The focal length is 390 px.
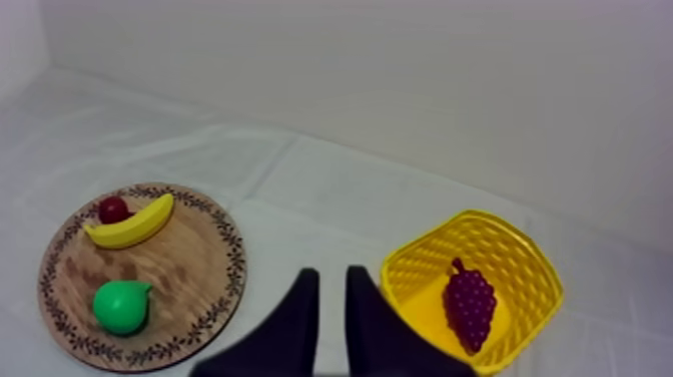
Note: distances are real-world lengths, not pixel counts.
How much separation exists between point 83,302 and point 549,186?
2.442ft

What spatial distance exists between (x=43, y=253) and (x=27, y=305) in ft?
0.29

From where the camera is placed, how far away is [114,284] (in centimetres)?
38.0

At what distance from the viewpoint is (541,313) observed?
420mm

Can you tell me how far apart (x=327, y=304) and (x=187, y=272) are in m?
0.19

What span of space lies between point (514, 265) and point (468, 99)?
263mm

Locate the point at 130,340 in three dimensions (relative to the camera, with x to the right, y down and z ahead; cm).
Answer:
(-25.3, 17.5, 37.9)

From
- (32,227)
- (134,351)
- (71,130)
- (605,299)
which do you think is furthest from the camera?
(71,130)

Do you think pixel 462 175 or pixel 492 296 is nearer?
pixel 492 296

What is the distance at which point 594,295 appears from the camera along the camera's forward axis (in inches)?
20.80

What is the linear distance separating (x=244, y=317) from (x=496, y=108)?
474mm

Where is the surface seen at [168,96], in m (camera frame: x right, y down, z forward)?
(-0.373, -0.194, 0.735)

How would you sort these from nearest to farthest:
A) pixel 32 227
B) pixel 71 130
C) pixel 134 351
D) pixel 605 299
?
pixel 134 351 → pixel 32 227 → pixel 605 299 → pixel 71 130

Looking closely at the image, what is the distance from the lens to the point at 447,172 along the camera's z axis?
26.41 inches

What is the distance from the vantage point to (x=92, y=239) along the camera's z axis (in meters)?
0.47

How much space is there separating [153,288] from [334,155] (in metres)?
0.37

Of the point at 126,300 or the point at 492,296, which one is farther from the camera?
the point at 492,296

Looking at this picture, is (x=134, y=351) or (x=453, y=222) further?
(x=453, y=222)

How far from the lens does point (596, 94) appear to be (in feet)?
1.65

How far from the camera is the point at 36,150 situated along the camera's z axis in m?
0.57

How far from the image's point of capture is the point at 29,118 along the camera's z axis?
63.3cm

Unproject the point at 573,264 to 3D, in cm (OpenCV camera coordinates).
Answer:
(38.1, 12.5, 57.1)

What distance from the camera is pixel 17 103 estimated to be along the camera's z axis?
26.10 inches
